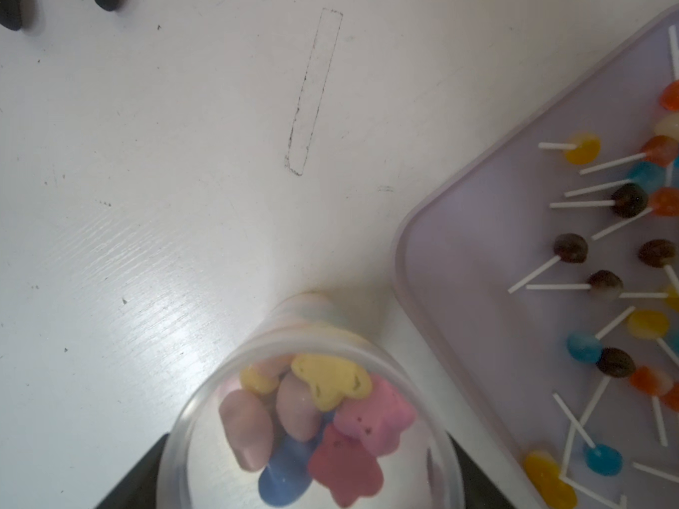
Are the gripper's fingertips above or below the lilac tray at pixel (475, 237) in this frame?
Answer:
Below.
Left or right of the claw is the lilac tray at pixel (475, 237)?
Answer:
Right.
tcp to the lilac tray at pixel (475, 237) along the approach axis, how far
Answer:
106 millimeters forward.
